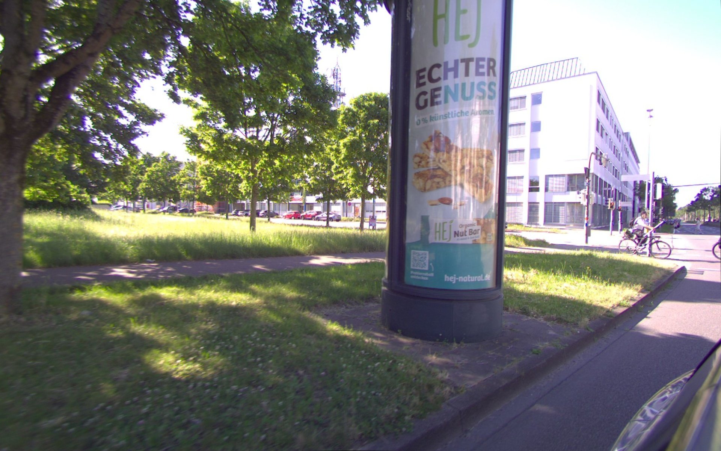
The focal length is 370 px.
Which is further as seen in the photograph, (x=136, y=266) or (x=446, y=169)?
(x=136, y=266)

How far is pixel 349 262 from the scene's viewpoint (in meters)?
8.87

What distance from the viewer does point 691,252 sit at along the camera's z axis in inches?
645

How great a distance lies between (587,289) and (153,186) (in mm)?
57828

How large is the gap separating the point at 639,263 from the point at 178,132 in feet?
54.6

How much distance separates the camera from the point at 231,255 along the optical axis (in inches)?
391

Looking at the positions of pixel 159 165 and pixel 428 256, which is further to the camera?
pixel 159 165

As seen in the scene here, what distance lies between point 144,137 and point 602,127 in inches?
2183

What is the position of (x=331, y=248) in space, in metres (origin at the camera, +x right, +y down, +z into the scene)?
(-0.75, 0.84, 11.59)

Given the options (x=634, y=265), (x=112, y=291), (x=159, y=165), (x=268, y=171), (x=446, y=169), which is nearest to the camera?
(x=446, y=169)

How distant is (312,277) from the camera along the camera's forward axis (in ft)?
22.3

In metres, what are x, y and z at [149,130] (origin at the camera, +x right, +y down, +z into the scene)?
(-6.95, -2.93, 12.59)

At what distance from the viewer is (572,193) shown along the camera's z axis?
47372 mm

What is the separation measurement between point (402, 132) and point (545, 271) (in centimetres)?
538

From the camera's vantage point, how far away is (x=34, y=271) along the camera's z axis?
708cm

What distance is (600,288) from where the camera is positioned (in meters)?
6.70

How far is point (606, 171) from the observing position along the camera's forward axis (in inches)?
2112

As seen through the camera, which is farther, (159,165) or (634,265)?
(159,165)

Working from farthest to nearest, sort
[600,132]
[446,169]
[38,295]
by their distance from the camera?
[600,132] > [38,295] > [446,169]

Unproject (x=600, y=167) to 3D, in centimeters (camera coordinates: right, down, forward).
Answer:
(3174, -665, 4833)

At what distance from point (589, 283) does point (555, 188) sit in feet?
156

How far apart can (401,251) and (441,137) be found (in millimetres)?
1340

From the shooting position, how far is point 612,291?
260 inches
